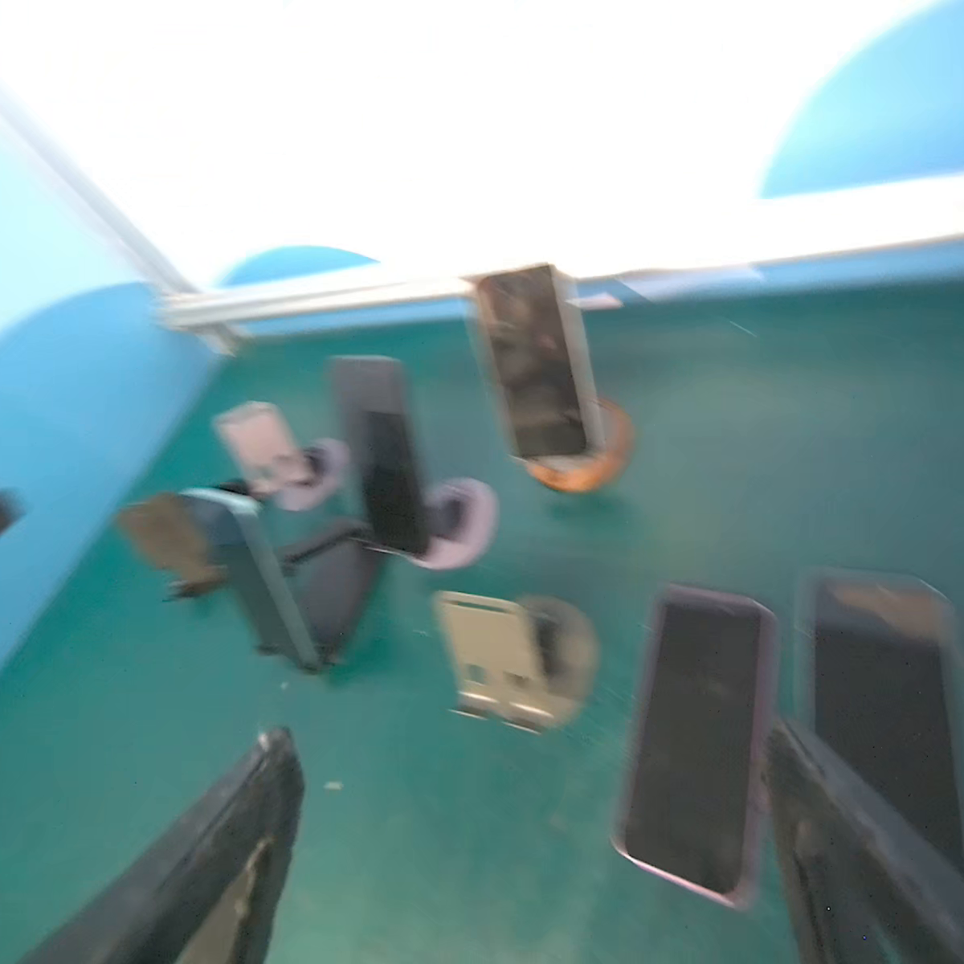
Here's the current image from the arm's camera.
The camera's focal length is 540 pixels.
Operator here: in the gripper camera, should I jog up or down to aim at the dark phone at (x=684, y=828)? Down
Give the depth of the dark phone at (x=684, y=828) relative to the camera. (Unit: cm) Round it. 29cm
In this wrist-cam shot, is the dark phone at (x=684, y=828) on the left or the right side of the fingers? Right
